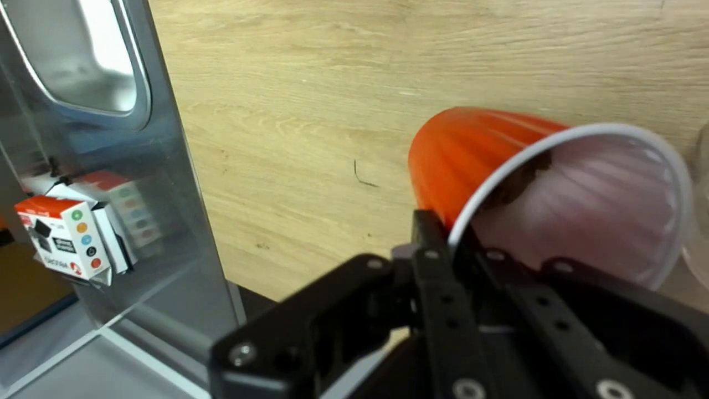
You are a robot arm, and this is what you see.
### How far does point (x=529, y=56) lie from the point of view of this shot?
0.314 metres

### Depth of the red-and-white box at (x=61, y=239) from the viewer?
0.908 metres

### Calculate the distance from the red-and-white box at (x=61, y=239) to point (x=529, y=56).
1.011 metres

### Say which is more distant from the camera: point (x=315, y=367) or point (x=645, y=95).
point (x=645, y=95)

### Who's closer to the camera, point (x=663, y=29) or point (x=518, y=207)?
point (x=518, y=207)

